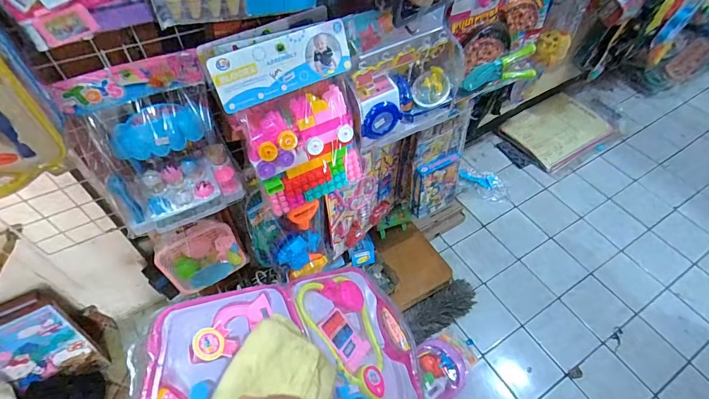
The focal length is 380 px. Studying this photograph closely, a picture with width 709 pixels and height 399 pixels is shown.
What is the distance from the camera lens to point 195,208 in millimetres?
733

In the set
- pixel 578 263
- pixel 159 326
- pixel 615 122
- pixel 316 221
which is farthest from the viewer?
pixel 615 122

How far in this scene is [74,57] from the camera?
0.56m

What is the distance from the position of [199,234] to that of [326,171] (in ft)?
1.37

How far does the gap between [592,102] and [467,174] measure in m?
1.19

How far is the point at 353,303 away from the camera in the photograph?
1.781 feet

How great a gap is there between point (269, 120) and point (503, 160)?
1.66m

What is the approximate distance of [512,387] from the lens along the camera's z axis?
4.308 feet

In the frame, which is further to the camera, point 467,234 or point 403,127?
point 467,234

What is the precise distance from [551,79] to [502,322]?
137.7cm

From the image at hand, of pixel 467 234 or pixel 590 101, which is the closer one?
pixel 467 234

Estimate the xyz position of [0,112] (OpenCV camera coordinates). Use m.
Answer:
(-0.401, -0.098, 0.428)

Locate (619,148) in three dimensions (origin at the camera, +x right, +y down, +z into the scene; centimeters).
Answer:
(148.1, -28.3, 211.7)

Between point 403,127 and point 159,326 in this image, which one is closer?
point 159,326

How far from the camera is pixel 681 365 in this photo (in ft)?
4.14

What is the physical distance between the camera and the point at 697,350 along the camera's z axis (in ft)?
4.22

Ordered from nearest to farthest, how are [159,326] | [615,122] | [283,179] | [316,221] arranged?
[159,326] → [283,179] → [316,221] → [615,122]

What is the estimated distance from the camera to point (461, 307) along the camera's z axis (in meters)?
1.38

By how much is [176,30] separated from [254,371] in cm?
52.5

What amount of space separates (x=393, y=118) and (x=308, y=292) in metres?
0.39

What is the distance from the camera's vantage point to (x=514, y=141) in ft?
6.80

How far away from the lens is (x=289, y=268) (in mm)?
1020

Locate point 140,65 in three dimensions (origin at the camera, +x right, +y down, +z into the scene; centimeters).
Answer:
(-33.9, -21.3, 60.1)
